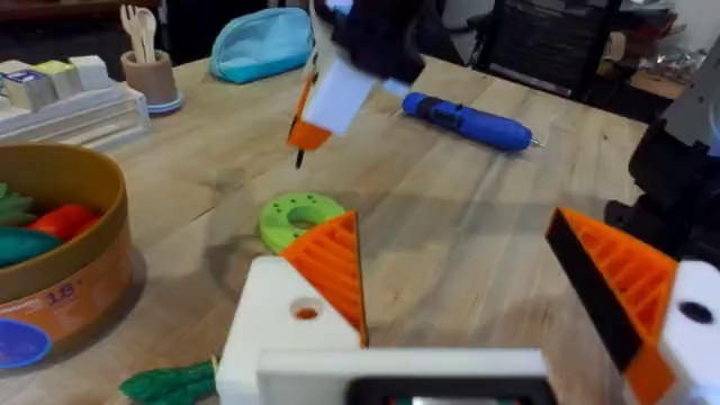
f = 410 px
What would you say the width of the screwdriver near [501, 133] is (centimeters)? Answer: 4.5 cm
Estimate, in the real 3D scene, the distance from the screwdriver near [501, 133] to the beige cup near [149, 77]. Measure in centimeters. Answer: 48.9 cm
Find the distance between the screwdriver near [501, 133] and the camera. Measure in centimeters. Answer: Somewhere near 60.4 cm.
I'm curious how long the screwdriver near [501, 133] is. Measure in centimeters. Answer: It comes to about 23.6 cm.
